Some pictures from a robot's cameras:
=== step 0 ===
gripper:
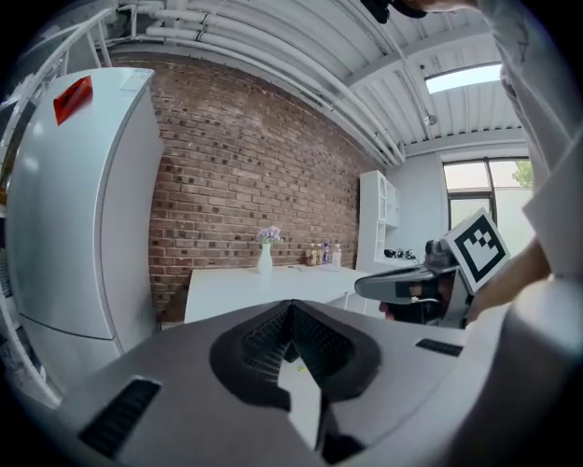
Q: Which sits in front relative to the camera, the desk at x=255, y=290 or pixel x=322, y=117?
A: The desk at x=255, y=290.
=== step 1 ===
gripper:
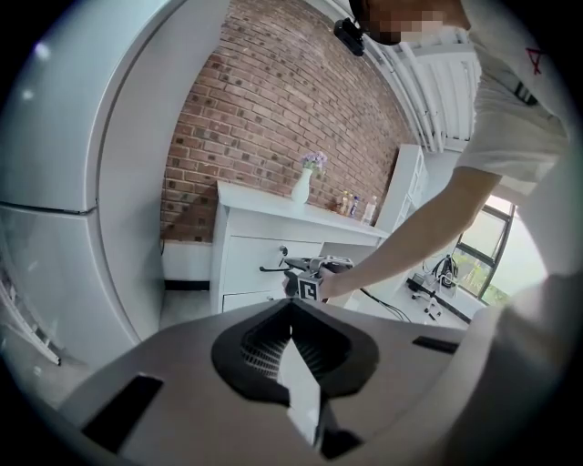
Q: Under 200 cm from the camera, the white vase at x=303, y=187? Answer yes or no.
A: Yes.
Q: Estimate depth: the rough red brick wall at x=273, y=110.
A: 65.7 cm.
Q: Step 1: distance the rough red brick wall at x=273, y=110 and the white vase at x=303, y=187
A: 51.2 cm.
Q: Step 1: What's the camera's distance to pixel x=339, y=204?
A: 111.5 cm.
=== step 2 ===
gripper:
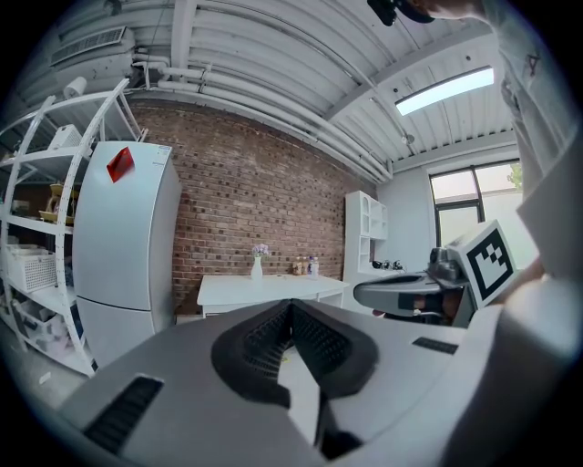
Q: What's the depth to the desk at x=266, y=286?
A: 101.7 cm.
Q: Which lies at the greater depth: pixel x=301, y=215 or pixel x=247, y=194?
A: Pixel x=301, y=215.
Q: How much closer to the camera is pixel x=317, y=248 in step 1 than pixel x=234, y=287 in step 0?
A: 19.3 cm.
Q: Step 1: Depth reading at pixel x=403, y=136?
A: 144.2 cm.
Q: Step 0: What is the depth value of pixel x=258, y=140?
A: 102.5 cm.
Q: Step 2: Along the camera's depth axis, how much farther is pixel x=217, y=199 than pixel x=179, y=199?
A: 24.6 cm.
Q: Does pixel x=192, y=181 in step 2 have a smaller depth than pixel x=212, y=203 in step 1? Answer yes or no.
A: No.
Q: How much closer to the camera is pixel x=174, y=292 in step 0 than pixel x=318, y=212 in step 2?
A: 110.2 cm.
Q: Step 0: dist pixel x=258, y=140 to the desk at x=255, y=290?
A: 111.3 cm.
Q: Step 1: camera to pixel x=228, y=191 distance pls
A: 34.2 cm.
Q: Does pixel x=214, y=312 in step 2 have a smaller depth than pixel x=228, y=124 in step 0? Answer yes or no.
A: Yes.
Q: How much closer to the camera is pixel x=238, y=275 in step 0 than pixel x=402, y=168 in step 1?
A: 54.9 cm.
